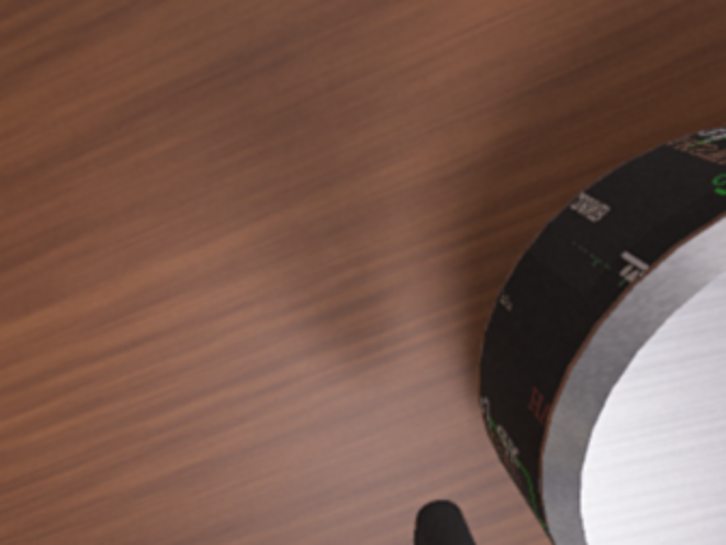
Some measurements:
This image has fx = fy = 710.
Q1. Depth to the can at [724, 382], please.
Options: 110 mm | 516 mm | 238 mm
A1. 110 mm

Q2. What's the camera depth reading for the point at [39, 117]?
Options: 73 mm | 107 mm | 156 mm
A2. 107 mm

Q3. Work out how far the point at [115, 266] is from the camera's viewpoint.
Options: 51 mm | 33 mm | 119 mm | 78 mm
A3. 119 mm

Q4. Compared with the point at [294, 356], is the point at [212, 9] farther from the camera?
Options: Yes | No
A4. No

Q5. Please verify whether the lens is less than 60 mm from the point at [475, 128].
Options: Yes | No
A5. No

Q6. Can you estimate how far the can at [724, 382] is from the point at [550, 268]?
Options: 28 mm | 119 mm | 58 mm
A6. 28 mm

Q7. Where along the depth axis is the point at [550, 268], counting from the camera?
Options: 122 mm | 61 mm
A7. 122 mm

